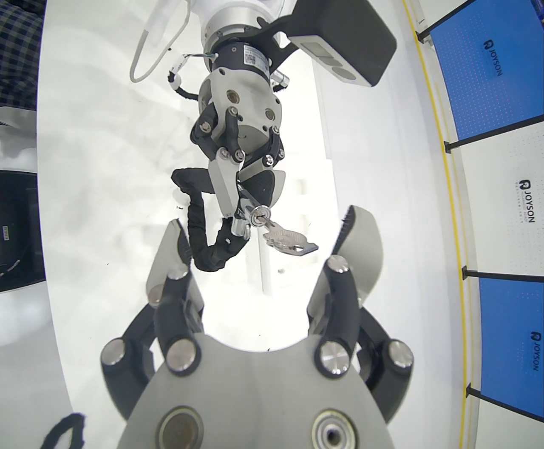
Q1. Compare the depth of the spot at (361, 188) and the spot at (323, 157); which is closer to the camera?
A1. spot at (323, 157)

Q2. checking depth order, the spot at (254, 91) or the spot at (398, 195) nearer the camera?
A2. spot at (254, 91)

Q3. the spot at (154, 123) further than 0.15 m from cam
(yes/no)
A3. Yes

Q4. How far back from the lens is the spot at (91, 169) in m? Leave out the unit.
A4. 0.332

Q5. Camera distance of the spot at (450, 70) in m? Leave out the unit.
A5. 2.155

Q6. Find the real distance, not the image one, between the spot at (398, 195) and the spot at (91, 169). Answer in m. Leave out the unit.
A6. 2.059

